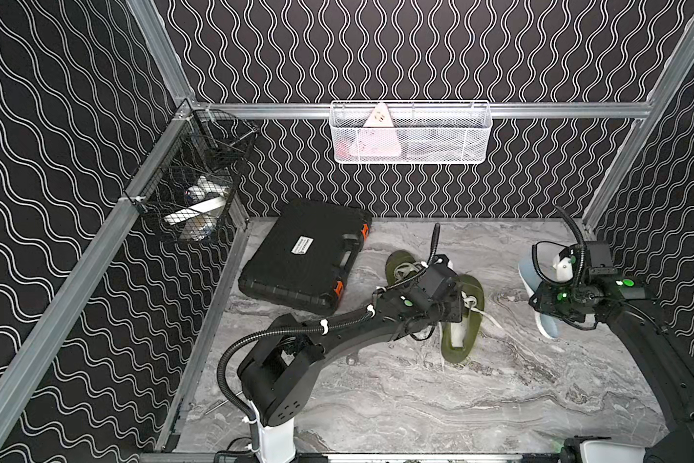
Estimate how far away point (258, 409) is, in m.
0.49
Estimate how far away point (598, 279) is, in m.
0.58
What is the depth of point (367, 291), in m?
1.06
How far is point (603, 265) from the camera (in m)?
0.63
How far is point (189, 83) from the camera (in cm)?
91.5
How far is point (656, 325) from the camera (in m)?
0.51
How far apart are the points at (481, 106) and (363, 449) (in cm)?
88.1
